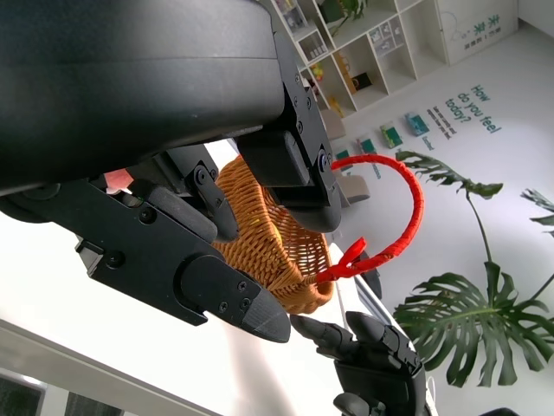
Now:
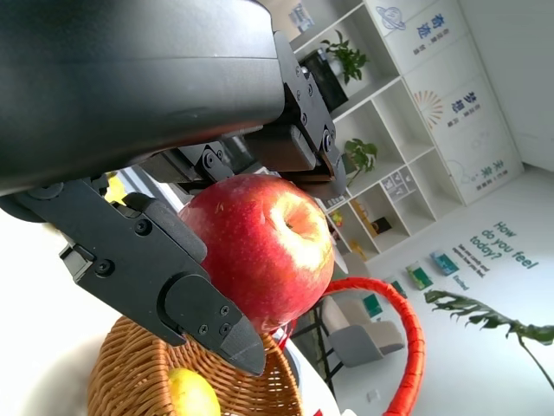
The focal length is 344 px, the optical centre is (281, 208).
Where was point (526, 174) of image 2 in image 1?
[519, 34]
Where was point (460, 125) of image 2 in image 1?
out of view
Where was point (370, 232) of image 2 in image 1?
[350, 89]
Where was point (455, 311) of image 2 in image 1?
[420, 169]
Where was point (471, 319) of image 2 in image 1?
[432, 176]
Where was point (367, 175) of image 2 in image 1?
[355, 23]
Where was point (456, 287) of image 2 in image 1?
[423, 147]
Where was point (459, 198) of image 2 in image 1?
[444, 57]
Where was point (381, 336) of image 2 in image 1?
[350, 188]
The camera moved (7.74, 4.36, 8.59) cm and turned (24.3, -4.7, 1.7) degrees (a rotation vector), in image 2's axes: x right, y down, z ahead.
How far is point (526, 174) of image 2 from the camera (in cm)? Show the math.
In image 1: (519, 34)
Lens distortion: small
Without the rotation = (519, 34) rotated by (-24.3, 4.7, -1.7) degrees = (529, 181)
Shift in y = 181 − 174 = 7 px, too small to triangulate
Depth by eye ≈ 366.5 cm
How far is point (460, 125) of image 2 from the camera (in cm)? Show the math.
In image 1: out of view, so can't triangulate
Depth by eye ≈ 354.6 cm
